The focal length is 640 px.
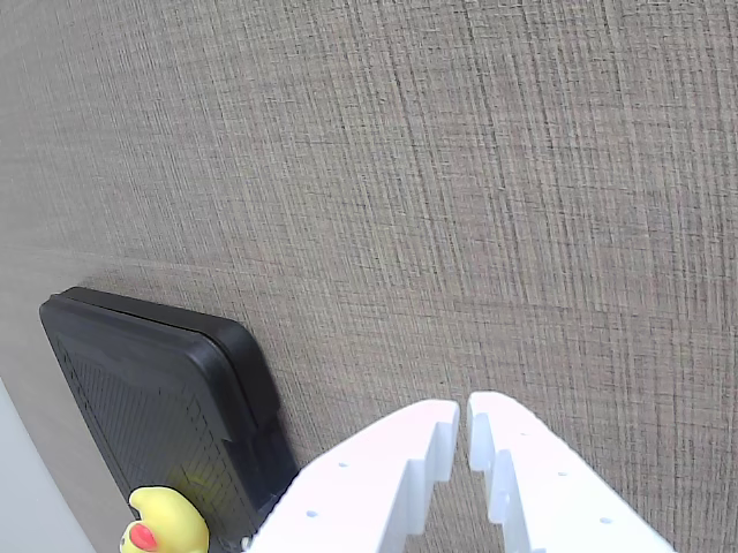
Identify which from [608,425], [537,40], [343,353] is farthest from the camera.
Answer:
[343,353]

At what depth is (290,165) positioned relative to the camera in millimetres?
141

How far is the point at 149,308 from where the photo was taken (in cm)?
19.0

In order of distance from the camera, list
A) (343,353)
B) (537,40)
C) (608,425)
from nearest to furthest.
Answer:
1. (537,40)
2. (608,425)
3. (343,353)

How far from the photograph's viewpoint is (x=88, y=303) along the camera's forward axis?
20.1 cm

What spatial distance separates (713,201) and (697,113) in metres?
0.01

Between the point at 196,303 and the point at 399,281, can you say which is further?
the point at 196,303

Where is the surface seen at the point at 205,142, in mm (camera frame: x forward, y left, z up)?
(155, 55, 34)

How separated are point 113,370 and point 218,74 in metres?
0.11

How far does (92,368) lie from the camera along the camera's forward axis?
20.5 centimetres

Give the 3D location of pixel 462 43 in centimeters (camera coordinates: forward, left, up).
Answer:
(10.4, -0.8, 4.0)

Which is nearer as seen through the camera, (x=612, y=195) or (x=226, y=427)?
(x=612, y=195)

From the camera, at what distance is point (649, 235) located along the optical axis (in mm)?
102

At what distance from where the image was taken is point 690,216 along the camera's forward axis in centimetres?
9.7

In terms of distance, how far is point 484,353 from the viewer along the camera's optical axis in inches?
5.30

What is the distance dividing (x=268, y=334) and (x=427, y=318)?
0.06 meters

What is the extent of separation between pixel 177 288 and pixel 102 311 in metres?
0.03

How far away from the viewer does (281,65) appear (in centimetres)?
12.9

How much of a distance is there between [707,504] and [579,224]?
2.83 inches

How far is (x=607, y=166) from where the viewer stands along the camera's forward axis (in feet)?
0.33

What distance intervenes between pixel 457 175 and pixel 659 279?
4.2 cm

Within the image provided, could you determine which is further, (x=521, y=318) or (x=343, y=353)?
(x=343, y=353)

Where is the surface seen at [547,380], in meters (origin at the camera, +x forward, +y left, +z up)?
(0.129, -0.028, -0.023)
